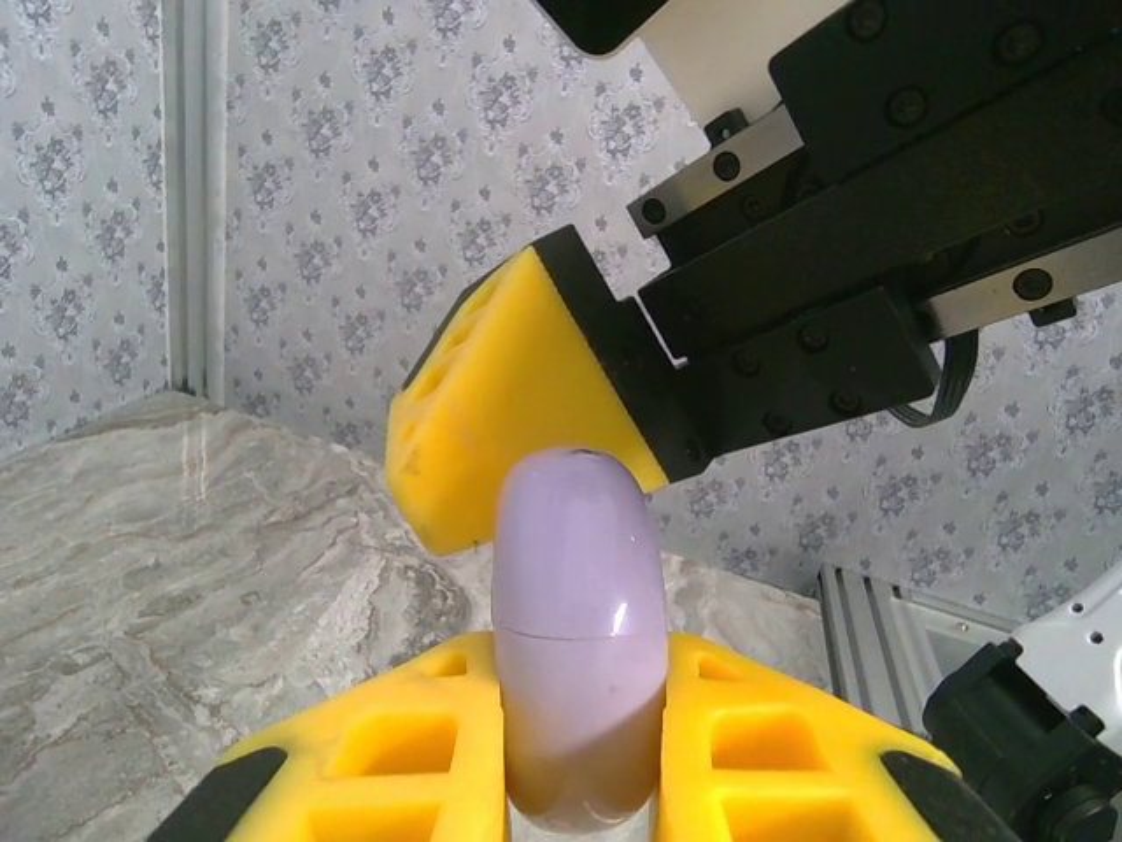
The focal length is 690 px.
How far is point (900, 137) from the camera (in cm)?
11.2
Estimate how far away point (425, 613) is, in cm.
52.3
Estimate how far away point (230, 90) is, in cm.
67.3
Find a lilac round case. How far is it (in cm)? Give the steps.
Location: (579, 597)
Endpoints: (494, 645), (664, 635)
Apparent size = √((664 − 494)² + (645 − 635)²) = 170 px
Real size ≈ 1.9 cm
Distance = focal length × real size / apparent size = 690 × 1.9 / 170 = 7.7 cm
